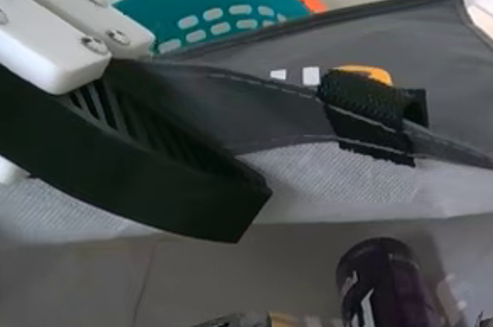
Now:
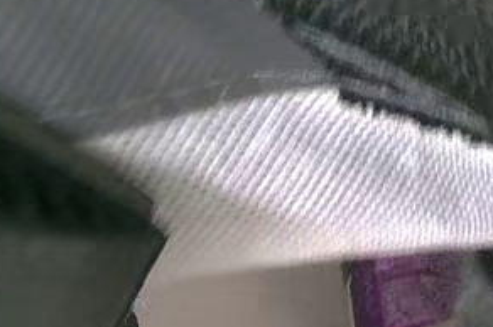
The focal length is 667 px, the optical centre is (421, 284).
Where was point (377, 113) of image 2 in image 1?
[355, 152]
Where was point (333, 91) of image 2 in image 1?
[336, 143]
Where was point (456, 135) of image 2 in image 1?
[389, 162]
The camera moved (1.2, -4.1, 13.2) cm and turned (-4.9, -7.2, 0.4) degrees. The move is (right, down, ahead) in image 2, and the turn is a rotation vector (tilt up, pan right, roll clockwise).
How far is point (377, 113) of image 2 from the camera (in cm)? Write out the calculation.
In image 1: (355, 152)
Lens distortion: small
With the camera's turn undone = (355, 152) rotated by (4.9, 7.2, -0.4) degrees = (437, 92)
Disparity in x = 437 - 377 = 60 px
Pixels from centre = 437 - 421 = 16 px
Depth = (focal length * move right - pixels from centre * move ahead) / disparity = (667 * 1.2 - 16 * 13.2) / 60 = (800.4 - 211.2) / 60 = 589.2 / 60 = 9.8 cm
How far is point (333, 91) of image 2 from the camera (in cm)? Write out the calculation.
In image 1: (336, 143)
Lens distortion: small
With the camera's turn undone = (336, 143) rotated by (4.9, 7.2, -0.4) degrees = (418, 84)
Disparity in x = 418 - 333 = 85 px
Pixels from centre = 418 - 421 = -3 px
Depth = (focal length * move right - pixels from centre * move ahead) / disparity = (667 * 1.2 - (-3) * 13.2) / 85 = (800.4 - (-39.6)) / 85 = 840 / 85 = 9.9 cm
